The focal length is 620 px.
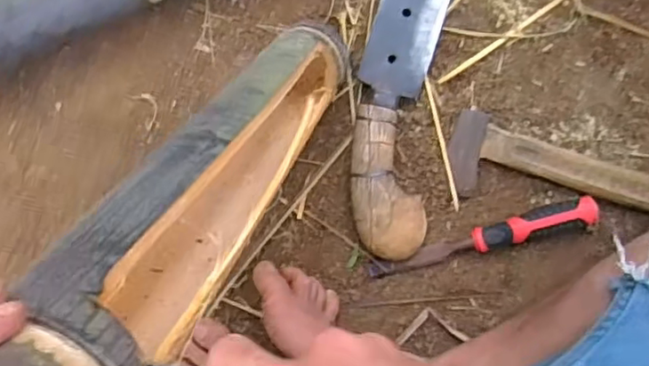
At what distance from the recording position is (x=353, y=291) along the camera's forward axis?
2.145ft

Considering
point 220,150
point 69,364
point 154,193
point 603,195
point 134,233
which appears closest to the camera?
point 69,364

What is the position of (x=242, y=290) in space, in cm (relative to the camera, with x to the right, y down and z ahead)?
(-8.8, 11.4, 65.4)

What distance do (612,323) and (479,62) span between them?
34.0 centimetres

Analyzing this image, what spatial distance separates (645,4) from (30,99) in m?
0.675

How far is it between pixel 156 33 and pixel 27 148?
0.193 metres

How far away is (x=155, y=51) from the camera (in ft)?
2.229

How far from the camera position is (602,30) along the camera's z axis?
26.06 inches

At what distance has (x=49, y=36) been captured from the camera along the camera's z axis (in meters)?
0.612

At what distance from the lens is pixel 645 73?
651mm

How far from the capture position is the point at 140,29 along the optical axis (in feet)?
2.236

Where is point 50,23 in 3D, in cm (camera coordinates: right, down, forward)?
(-27.1, -15.7, 60.1)

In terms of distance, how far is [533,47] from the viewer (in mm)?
665

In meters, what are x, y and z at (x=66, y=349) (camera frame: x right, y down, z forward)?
(-0.095, 0.061, 0.225)

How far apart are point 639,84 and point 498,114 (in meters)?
0.146

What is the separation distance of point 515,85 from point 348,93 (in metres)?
0.178

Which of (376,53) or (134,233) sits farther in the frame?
(376,53)

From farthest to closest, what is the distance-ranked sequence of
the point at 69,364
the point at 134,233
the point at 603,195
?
the point at 603,195 > the point at 134,233 > the point at 69,364

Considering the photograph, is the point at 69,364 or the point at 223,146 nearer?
the point at 69,364

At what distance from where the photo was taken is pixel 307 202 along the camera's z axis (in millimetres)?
660

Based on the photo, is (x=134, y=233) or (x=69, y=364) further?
(x=134, y=233)

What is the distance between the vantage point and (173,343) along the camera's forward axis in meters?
0.300

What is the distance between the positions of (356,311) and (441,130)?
0.693ft
